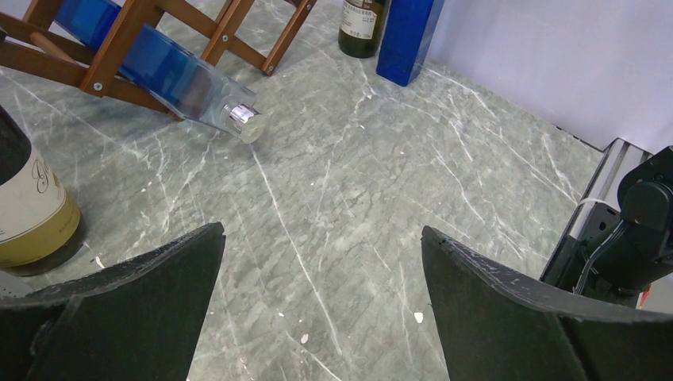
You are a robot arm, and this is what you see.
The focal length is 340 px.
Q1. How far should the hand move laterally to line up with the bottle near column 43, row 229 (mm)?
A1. left 221 millimeters

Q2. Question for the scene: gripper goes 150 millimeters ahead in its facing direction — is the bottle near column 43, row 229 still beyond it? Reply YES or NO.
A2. NO

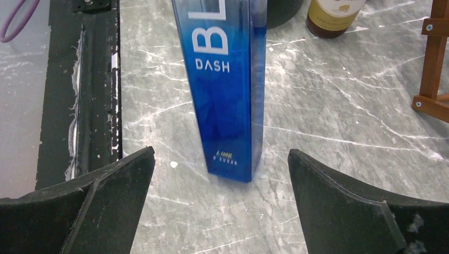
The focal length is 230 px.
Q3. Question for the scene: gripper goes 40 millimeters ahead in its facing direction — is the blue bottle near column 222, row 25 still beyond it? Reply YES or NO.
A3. YES

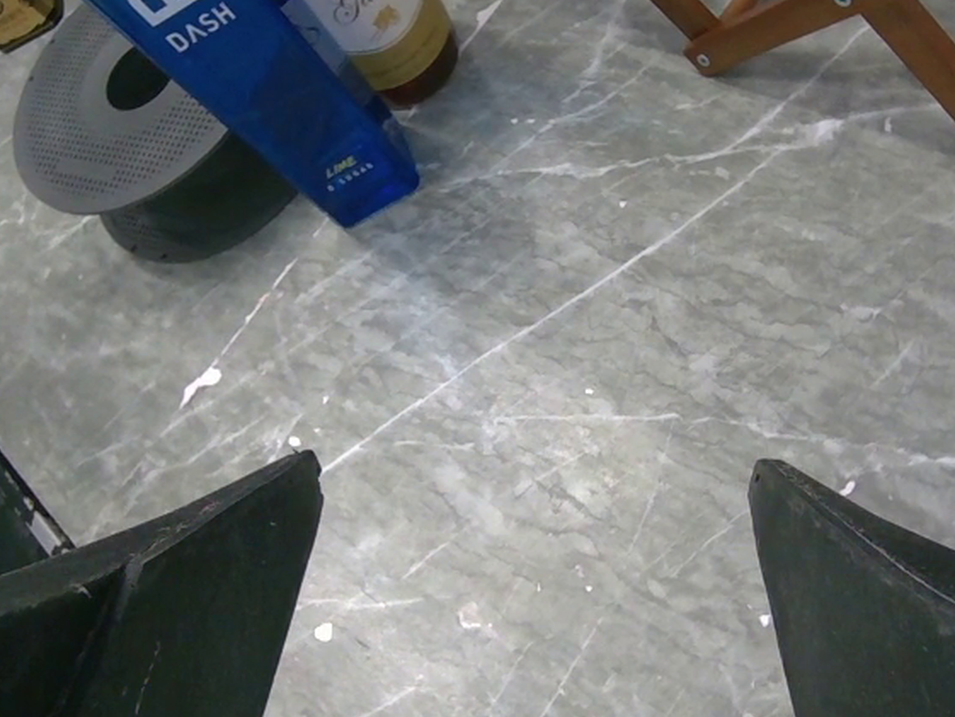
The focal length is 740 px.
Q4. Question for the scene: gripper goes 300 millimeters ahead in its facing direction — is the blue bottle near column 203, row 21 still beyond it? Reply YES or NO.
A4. NO

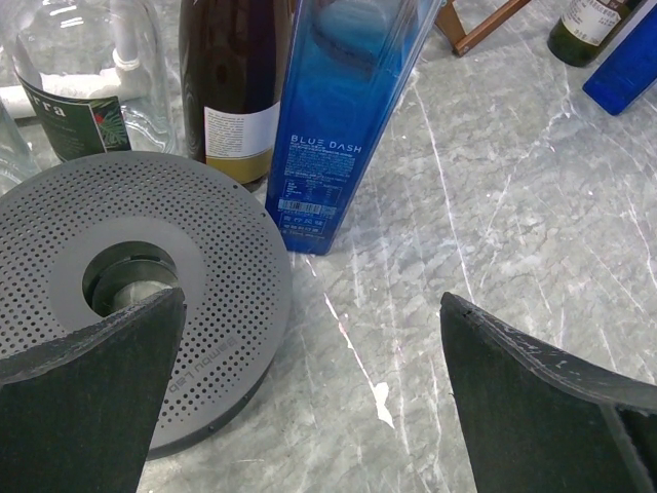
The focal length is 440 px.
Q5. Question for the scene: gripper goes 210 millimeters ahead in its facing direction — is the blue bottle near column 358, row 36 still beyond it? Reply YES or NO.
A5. NO

